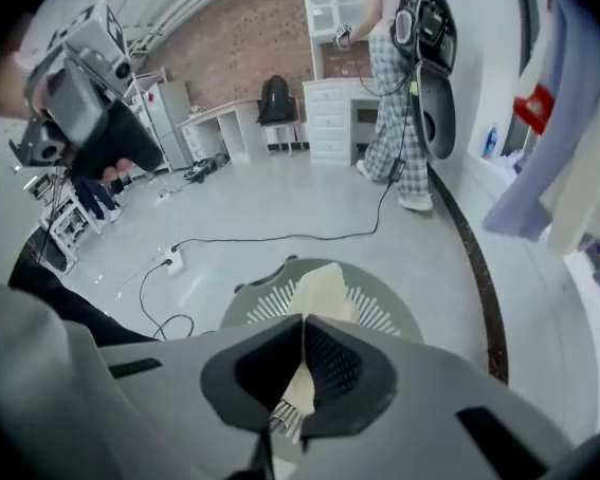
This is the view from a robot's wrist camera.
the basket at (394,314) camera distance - 9.8 in
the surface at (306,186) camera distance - 47.8 in
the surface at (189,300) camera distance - 24.1 in
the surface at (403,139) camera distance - 25.5 in
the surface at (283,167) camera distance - 62.9 in
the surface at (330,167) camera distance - 57.3 in
